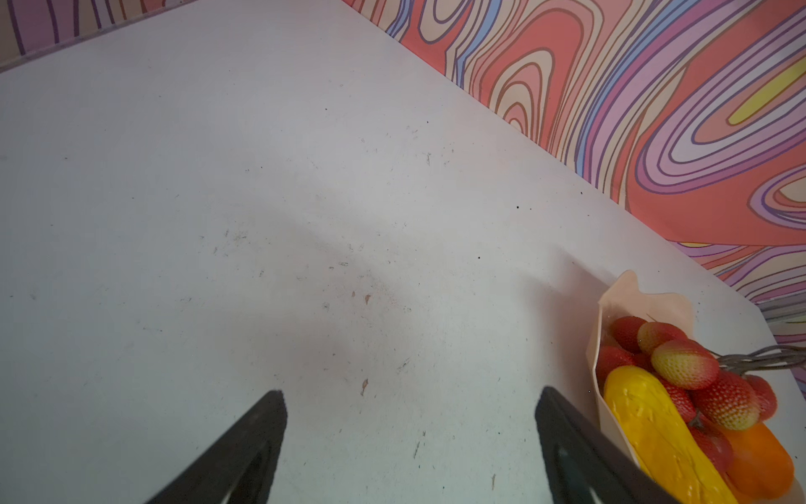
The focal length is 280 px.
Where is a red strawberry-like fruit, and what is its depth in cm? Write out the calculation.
Pixel: (684, 363)
Endpoints: (671, 383), (700, 345)
Size in pixels = sqrt((700 - 671)^2 + (383 - 345)^2) = 48 px
Physical size: about 3.6 cm
Distance = focal length * physical size / size in pixels = 280 * 3.6 / 48 = 21.0 cm
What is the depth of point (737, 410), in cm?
20.9
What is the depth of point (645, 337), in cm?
26.2
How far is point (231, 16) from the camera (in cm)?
32.7
